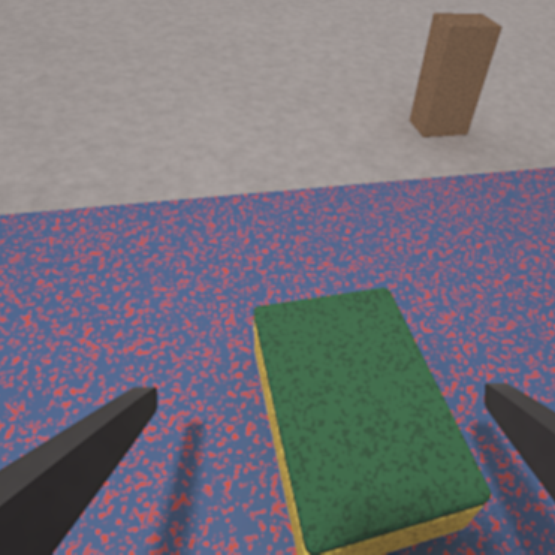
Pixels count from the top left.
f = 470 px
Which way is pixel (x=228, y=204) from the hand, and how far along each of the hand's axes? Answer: I'd say 64 millimetres to the left, 71 millimetres up and 175 millimetres forward.
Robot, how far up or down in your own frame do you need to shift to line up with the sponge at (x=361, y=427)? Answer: Shift 20 millimetres down to line up.
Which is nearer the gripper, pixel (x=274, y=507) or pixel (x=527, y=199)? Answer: Closest is pixel (x=274, y=507).
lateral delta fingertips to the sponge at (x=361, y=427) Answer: Close to 15 millimetres to the right.
